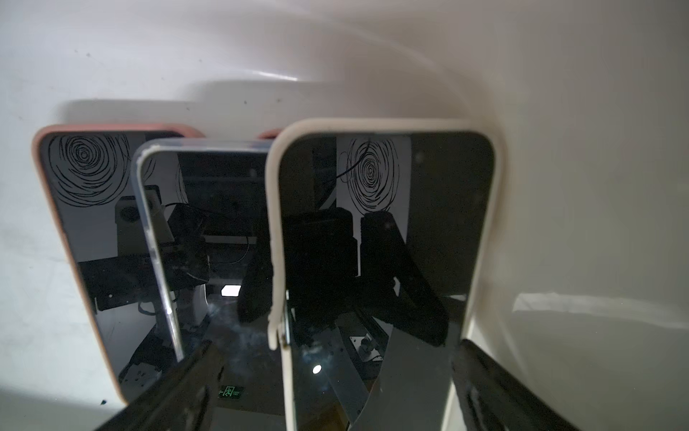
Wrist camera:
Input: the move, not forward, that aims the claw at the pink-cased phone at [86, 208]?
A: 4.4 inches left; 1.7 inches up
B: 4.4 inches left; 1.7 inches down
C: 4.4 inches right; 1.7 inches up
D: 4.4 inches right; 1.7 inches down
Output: A
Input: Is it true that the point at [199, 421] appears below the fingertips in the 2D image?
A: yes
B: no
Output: A
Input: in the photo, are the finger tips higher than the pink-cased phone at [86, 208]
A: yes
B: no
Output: B
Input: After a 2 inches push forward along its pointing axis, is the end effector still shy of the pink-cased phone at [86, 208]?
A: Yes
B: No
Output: B
